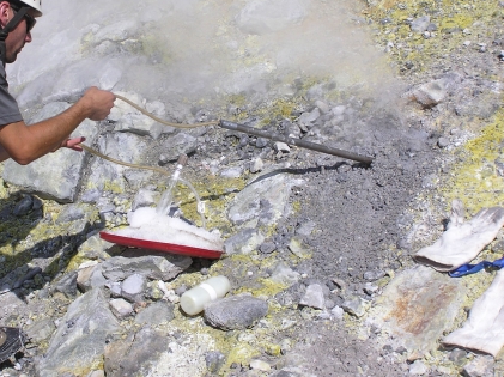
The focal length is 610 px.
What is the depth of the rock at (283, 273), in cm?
300.2
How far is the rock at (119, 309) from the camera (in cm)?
305.5
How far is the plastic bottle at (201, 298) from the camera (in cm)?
293.2
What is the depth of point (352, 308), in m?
2.736
